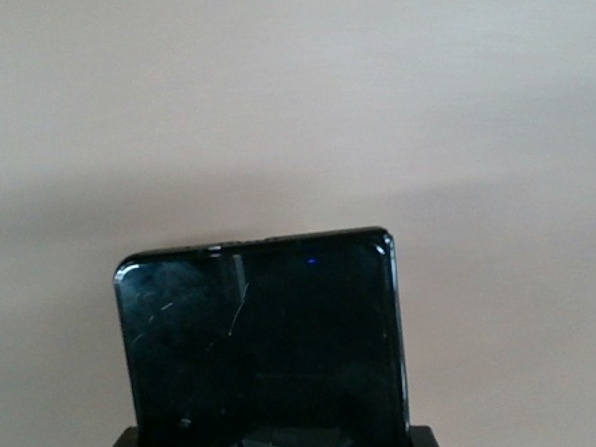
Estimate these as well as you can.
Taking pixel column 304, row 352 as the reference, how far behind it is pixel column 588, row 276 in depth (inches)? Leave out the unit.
5.3
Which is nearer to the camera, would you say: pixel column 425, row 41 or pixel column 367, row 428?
pixel column 367, row 428
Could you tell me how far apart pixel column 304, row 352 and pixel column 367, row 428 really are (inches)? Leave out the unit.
1.0
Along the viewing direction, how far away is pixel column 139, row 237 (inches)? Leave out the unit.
9.5
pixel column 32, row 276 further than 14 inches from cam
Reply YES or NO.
NO
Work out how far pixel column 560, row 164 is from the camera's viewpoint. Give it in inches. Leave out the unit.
9.9
